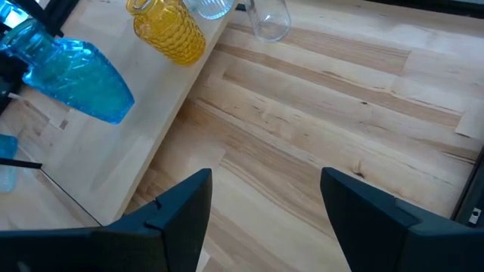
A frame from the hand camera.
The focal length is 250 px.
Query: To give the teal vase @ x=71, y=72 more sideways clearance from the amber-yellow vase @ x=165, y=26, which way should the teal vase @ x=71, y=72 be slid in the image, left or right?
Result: left
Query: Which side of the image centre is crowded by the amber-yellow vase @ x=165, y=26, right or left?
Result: left
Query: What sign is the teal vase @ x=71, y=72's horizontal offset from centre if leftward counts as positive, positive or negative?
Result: positive
